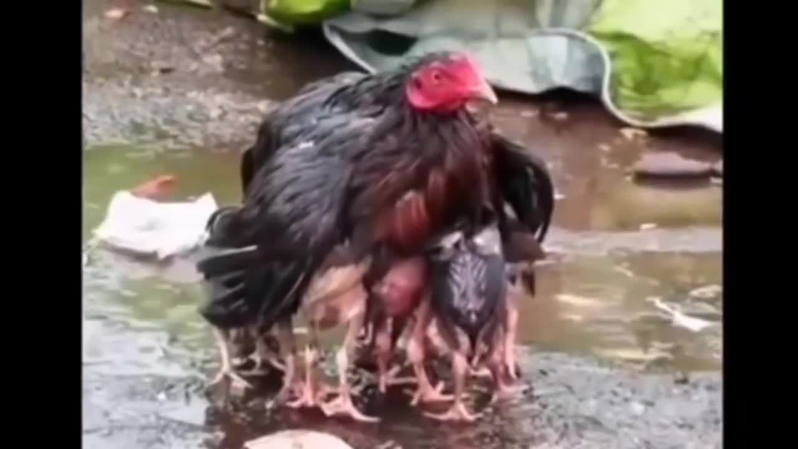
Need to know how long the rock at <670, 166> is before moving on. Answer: 0.10 m
